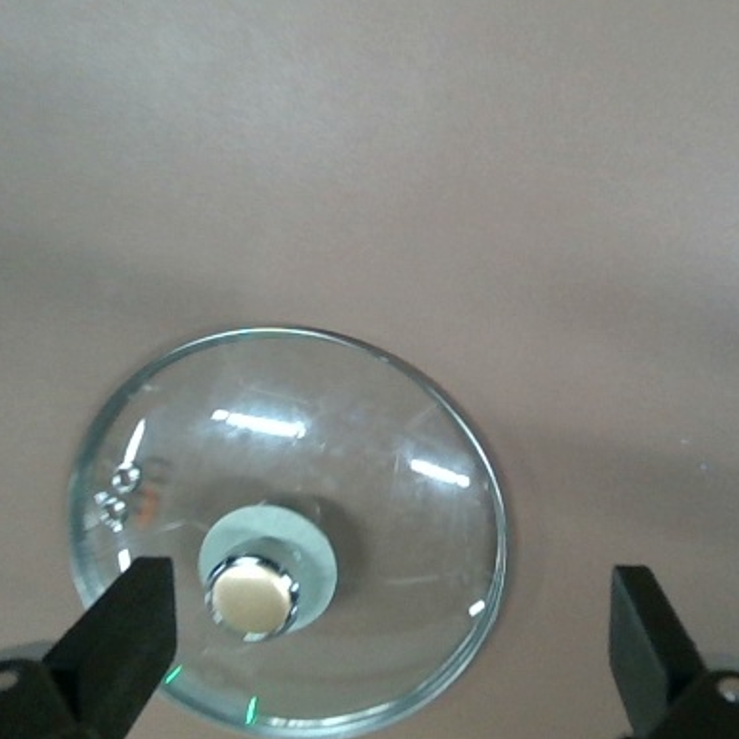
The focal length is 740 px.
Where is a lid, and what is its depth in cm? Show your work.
Pixel: (316, 489)
Edges: (149, 366), (436, 693)
Apparent span = √((436 - 149)² + (693 - 366)²) = 435 px
True span ≈ 24.1 cm
Distance from the camera = focal length × true span / apparent span = 740 × 24.1 / 435 = 41.0 cm
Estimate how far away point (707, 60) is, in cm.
35.2
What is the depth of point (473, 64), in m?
0.36
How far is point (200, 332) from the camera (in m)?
0.39
